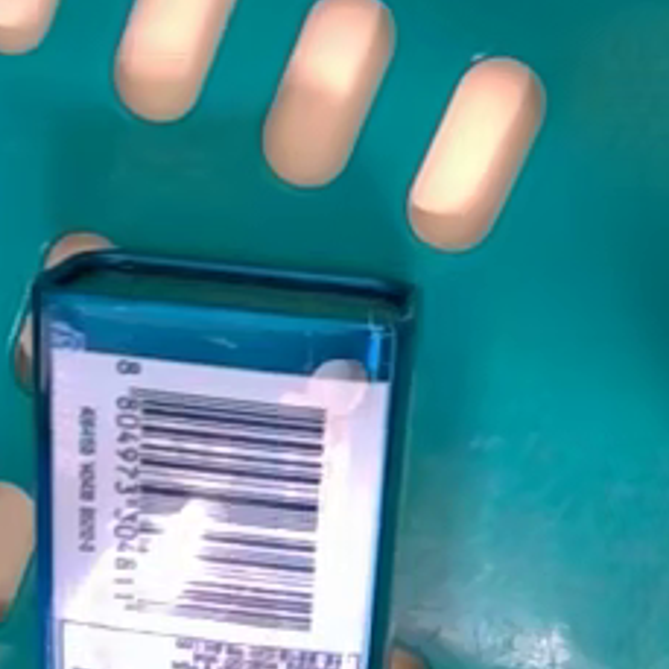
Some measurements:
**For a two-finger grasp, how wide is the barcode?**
1.8 cm

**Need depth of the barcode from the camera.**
11.6 cm

